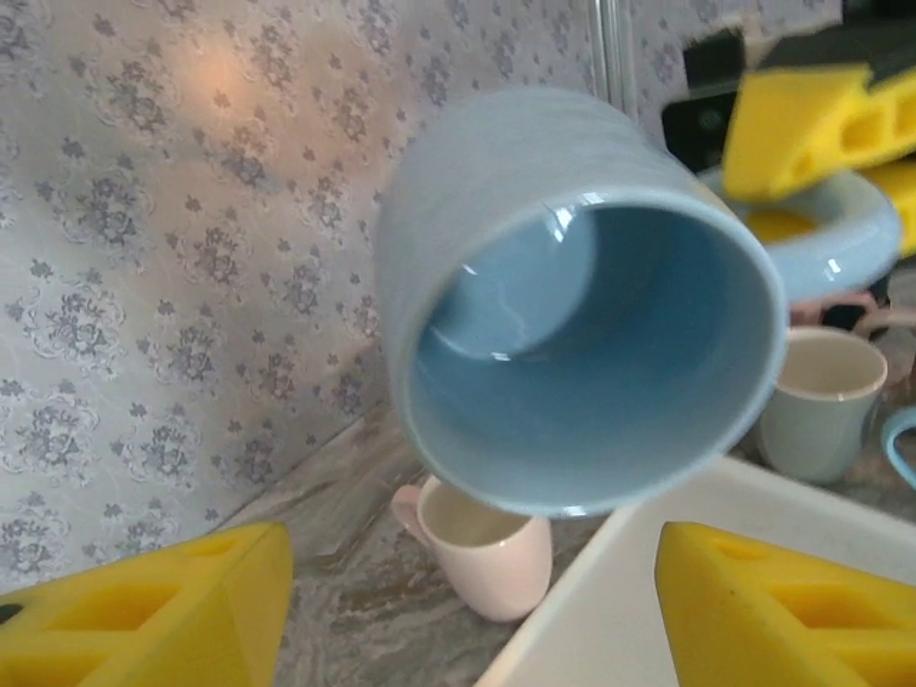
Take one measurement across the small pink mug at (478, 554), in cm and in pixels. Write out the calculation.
Real size ≈ 10.3 cm
Edges: (407, 528), (548, 580)
Size in pixels = sqrt((548 - 407)^2 + (580 - 528)^2) = 150 px
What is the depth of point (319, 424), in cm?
59.0
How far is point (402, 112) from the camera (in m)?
0.58
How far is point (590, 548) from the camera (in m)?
0.41
